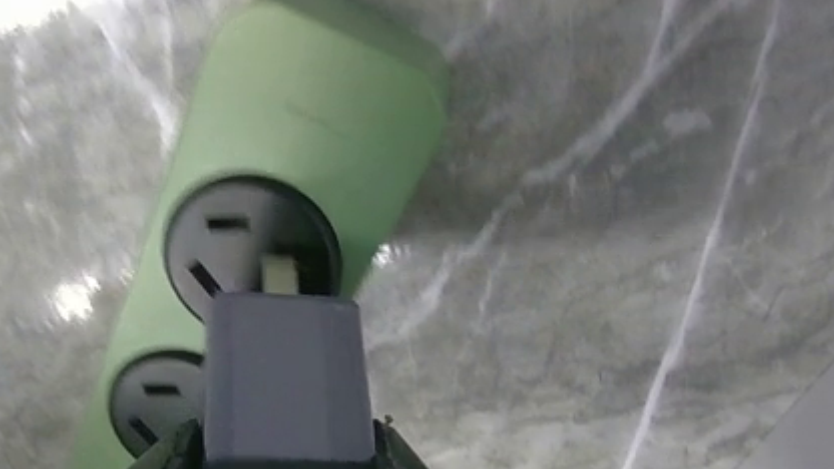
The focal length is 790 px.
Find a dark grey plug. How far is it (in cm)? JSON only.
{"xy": [283, 399], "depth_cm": 13.2}
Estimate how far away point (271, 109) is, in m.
0.144
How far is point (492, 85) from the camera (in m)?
0.162
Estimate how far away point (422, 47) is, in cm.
15.2
